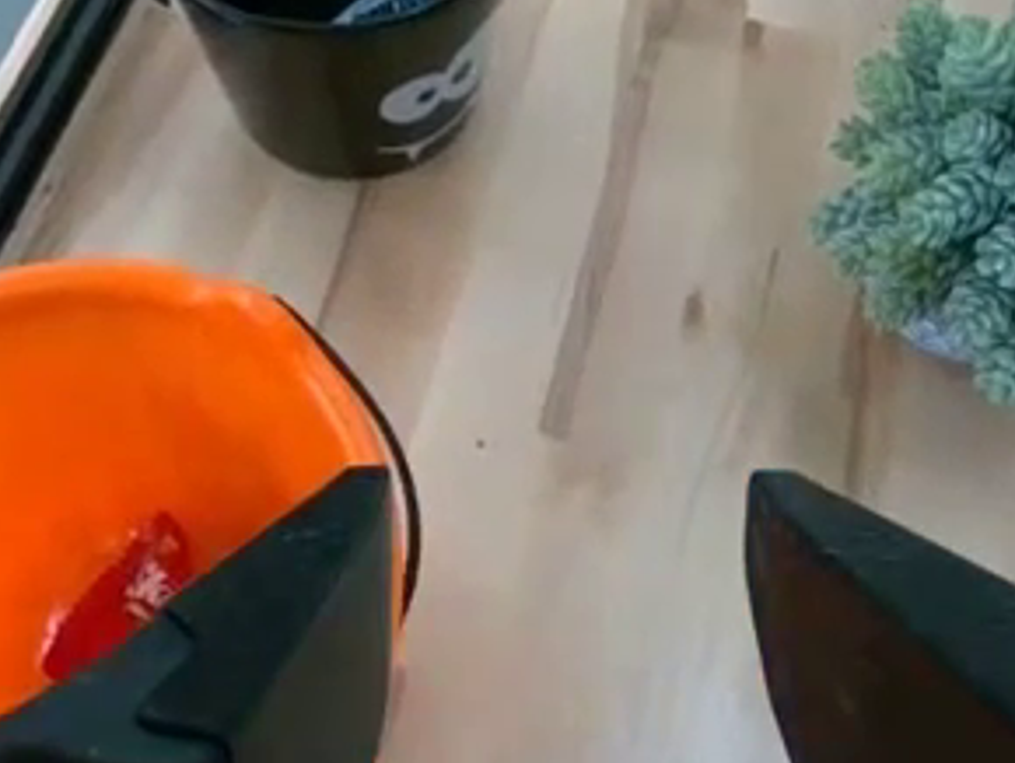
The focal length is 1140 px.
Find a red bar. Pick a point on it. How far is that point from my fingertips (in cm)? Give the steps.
Where the fingertips would meet: pixel (577, 517), depth ~ 11.0 cm
Red bar: pixel (113, 596), depth ~ 37.2 cm
Forward = object depth - fingertip depth = 37.2 - 11.0 = 26.2 cm
Right of the fingertips ~ -12.8 cm
Down from the fingertips ~ 7.2 cm
Total distance = sqrt(forward**2 + right**2 + down**2) = sqrt(26.2**2 + (-12.8)**2 + 7.2**2) = 30.0 cm
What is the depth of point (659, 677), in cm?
39.3
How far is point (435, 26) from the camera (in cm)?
38.6
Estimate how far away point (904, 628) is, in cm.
7.5
